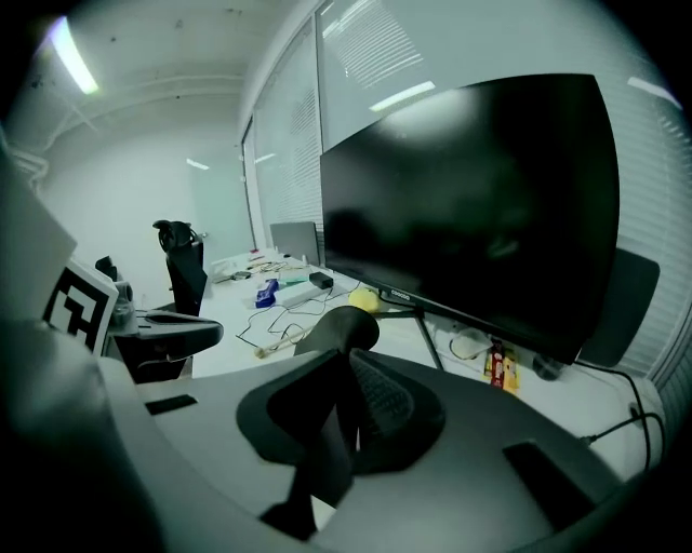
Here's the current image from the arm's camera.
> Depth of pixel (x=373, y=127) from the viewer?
I'd estimate 26.2 cm.
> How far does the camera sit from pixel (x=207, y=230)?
Maybe 202.0 cm.
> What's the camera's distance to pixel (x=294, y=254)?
The depth is 106.9 cm.
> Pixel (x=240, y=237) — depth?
Depth: 230.1 cm.
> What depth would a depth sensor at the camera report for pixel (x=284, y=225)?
105.6 cm.
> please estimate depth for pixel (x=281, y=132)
Estimated at 87.9 cm.
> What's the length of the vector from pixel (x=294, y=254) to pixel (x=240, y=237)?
It comes to 188.9 cm.
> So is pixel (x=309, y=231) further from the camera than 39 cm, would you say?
yes
